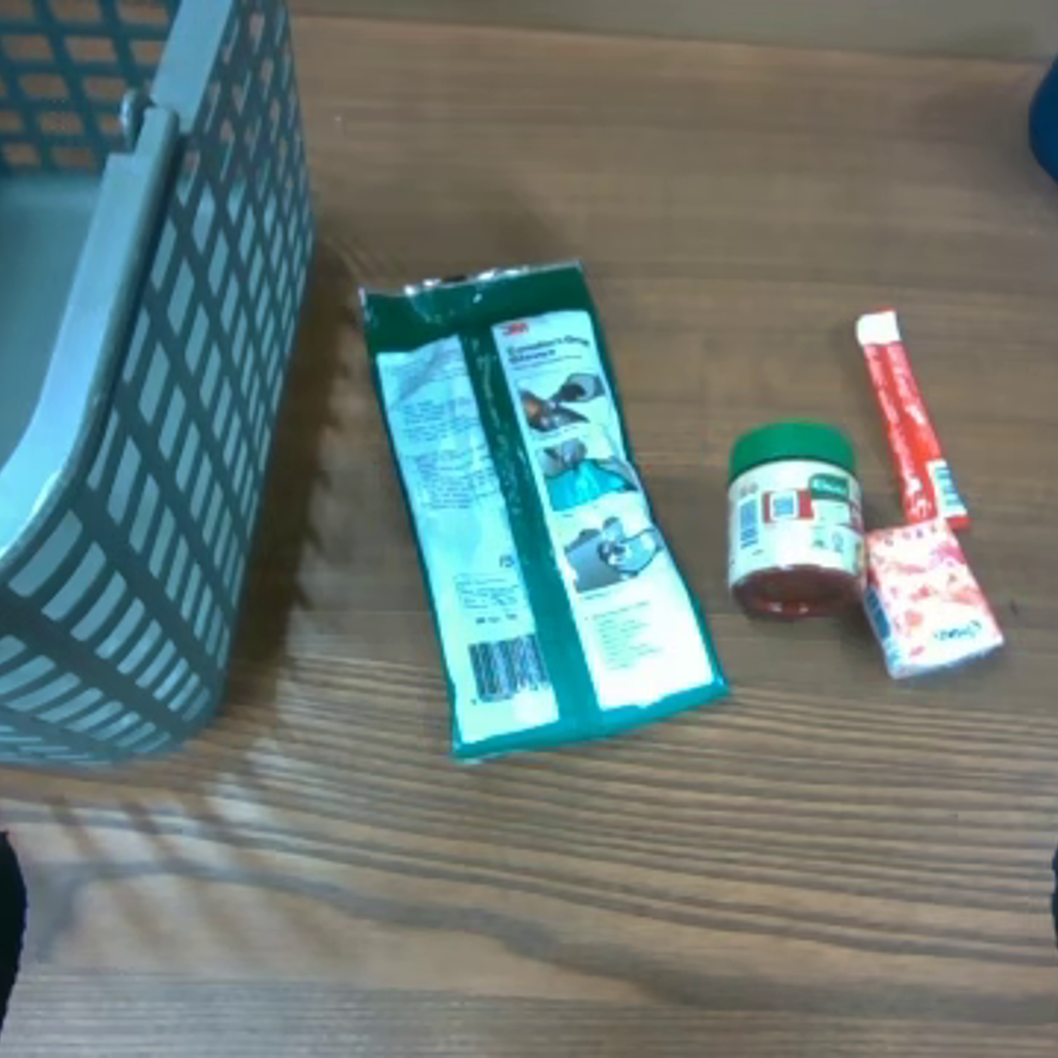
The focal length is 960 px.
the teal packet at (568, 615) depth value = 48.6 cm.
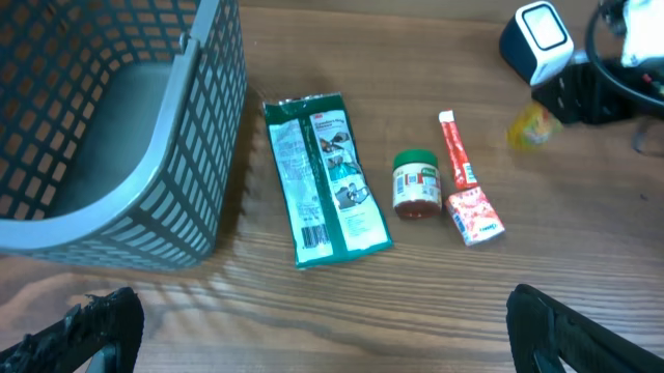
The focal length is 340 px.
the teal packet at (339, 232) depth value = 47.7 cm.
